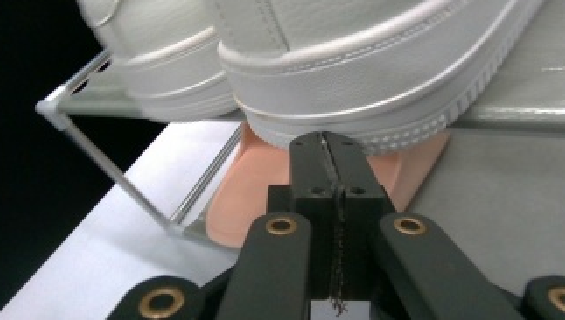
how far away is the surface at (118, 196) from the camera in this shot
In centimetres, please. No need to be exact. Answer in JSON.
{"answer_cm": 53}
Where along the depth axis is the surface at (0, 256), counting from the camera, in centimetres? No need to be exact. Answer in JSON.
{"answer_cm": 98}
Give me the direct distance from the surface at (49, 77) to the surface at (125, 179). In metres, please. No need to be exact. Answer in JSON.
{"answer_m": 0.82}
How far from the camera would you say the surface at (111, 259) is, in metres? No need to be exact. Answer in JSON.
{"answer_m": 0.45}
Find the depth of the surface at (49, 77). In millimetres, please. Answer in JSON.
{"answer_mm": 1011}
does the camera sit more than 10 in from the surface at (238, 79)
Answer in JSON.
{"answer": false}
